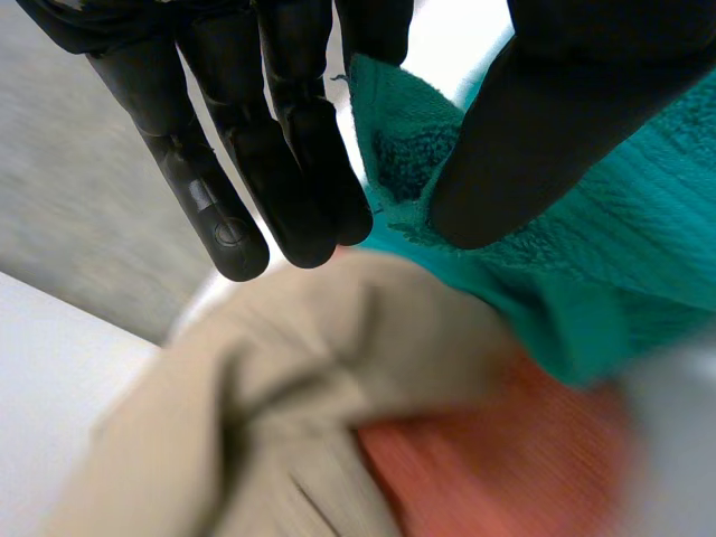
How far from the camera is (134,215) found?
0.629 meters

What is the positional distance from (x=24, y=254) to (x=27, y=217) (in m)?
0.052

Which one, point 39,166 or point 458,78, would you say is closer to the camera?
point 458,78

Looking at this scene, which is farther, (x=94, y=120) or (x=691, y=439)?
(x=94, y=120)

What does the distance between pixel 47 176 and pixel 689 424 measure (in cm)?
69.8

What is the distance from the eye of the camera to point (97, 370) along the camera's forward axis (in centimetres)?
53.3

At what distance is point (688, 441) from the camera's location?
0.148 metres

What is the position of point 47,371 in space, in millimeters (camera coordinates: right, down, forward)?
(-345, 111, 482)

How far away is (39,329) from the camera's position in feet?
1.744

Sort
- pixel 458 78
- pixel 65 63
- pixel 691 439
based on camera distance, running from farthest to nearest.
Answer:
pixel 65 63, pixel 458 78, pixel 691 439

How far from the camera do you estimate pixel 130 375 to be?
56.7 cm

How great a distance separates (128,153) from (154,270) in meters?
0.172

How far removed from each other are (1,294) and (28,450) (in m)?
0.232

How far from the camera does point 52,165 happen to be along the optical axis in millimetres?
573

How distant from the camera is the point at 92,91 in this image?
56.3 centimetres

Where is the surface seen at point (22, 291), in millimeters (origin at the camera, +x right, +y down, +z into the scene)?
(-444, 25, 575)

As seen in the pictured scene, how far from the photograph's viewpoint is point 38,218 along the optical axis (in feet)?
1.923
